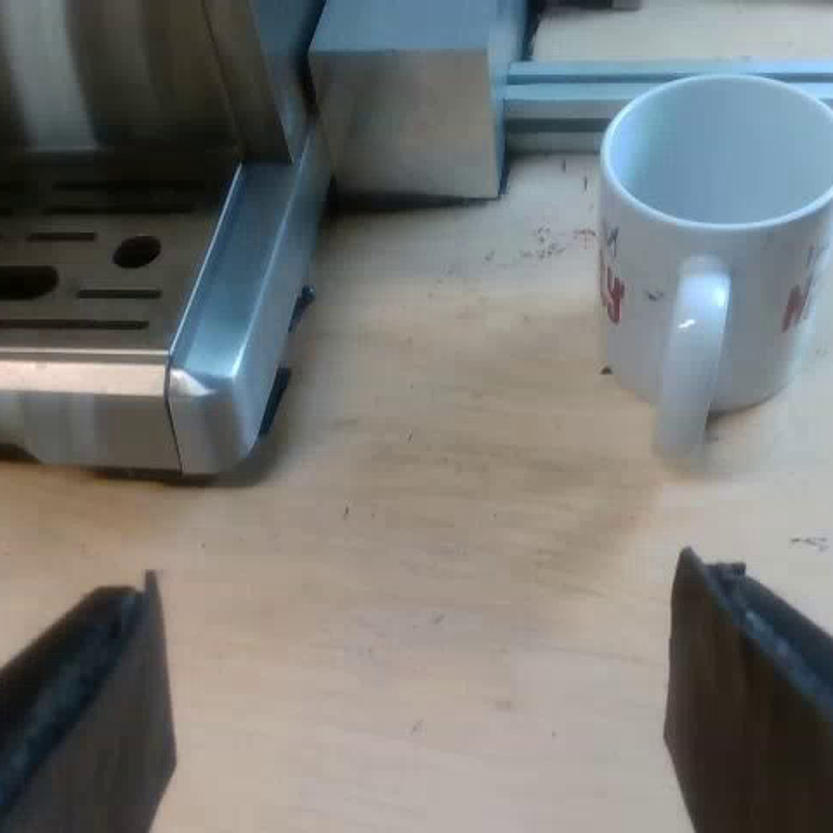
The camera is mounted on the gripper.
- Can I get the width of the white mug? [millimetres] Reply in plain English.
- The white mug: about 75 mm.
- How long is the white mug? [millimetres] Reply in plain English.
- 121 mm end to end.
